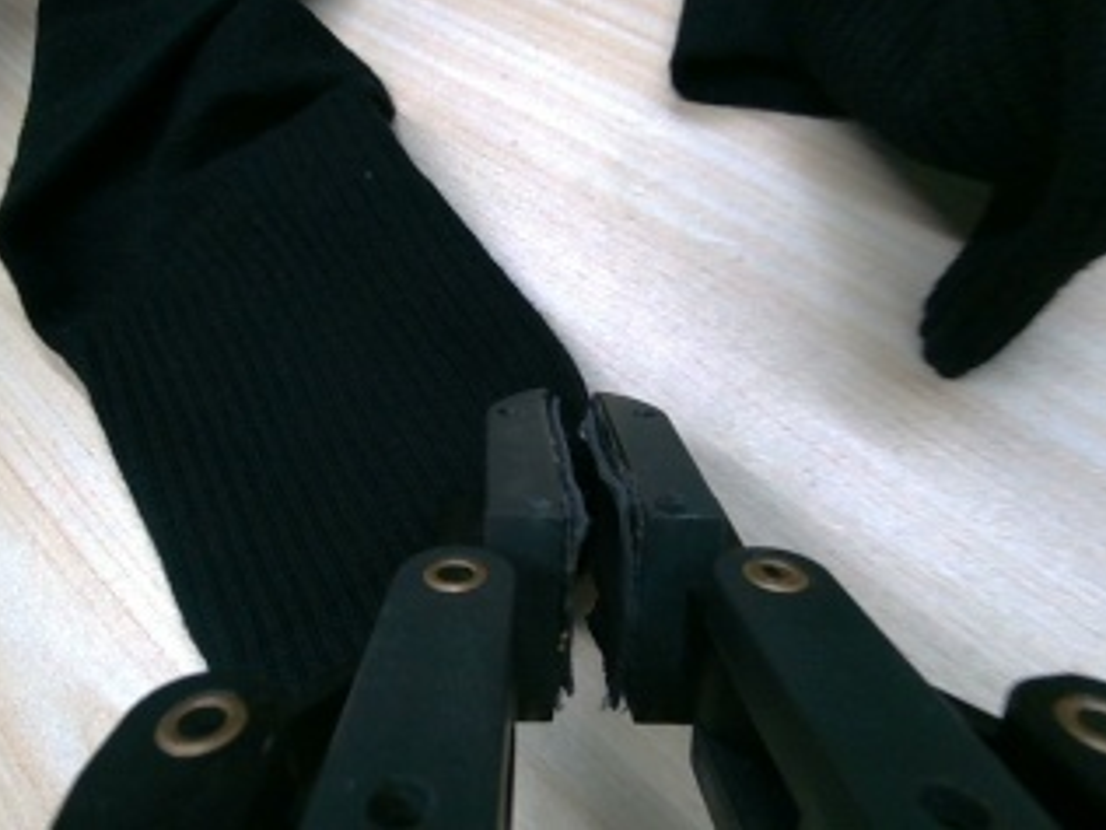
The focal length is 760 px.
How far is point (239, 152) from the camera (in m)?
0.148
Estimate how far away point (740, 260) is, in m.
0.129
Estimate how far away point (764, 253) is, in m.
0.129
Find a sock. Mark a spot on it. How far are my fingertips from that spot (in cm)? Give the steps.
Where the fingertips would meet: pixel (562, 453), depth ~ 11.2 cm
Sock: pixel (295, 330), depth ~ 12.4 cm
Ahead = object depth - fingertip depth = 12.4 - 11.2 = 1.2 cm
Right of the fingertips ~ -4.2 cm
Down from the fingertips ~ -1.9 cm
Total distance = sqrt(ahead**2 + right**2 + down**2) = sqrt(1.2**2 + (-4.2)**2 + (-1.9)**2) = 4.8 cm
